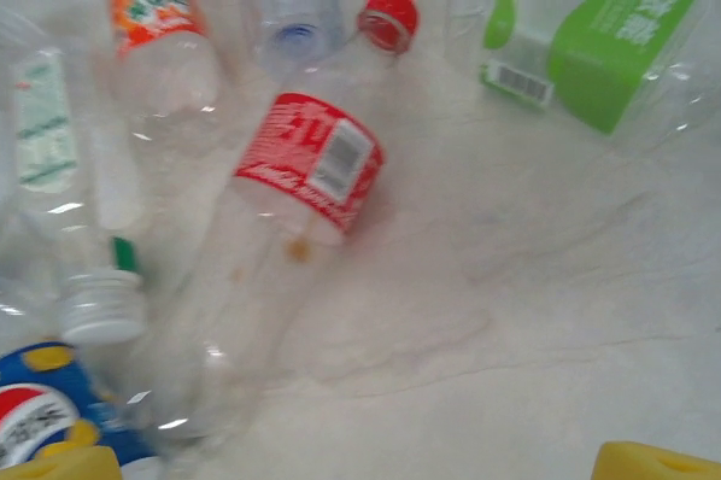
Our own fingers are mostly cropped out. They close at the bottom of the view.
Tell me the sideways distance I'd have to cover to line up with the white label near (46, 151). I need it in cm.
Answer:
left 15.3 centimetres
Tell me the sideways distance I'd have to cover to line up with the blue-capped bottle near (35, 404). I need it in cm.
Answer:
left 13.6 centimetres
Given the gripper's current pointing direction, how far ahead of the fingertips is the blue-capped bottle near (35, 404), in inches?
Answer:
about 3.6 inches
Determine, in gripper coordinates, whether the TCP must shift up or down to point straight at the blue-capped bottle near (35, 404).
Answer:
down
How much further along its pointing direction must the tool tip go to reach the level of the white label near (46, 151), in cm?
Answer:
about 17.2 centimetres
